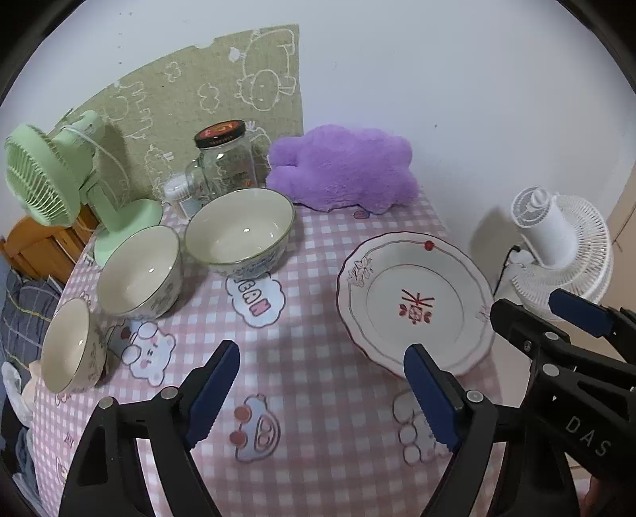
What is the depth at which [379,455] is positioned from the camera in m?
0.17

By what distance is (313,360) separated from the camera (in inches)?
8.93

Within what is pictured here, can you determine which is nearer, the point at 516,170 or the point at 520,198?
the point at 520,198

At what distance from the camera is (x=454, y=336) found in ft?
0.76

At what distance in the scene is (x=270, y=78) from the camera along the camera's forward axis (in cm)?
26.8

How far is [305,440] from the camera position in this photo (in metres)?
0.18

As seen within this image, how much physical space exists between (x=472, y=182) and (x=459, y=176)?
3.9 cm

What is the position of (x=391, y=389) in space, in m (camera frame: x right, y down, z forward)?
(0.066, 0.105, 0.206)

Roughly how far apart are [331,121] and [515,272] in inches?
18.27

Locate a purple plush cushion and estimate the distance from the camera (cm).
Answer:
(342,167), 30.4 cm

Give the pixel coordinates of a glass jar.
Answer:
(227, 159)

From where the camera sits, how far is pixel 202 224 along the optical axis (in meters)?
0.26

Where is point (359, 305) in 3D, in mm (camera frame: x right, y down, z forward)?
(38, 27, 239)

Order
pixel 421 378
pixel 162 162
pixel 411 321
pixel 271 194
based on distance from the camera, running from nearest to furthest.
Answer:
pixel 421 378, pixel 411 321, pixel 271 194, pixel 162 162

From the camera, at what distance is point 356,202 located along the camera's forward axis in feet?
1.13

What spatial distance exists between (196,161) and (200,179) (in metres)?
0.03

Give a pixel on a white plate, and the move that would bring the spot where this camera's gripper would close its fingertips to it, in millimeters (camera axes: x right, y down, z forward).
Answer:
(413, 306), offset (103, -3, 125)

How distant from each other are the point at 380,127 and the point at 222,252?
31.4cm

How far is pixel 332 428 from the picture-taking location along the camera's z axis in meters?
0.19

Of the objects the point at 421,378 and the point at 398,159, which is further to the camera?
the point at 398,159

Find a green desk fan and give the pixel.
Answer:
(52, 179)
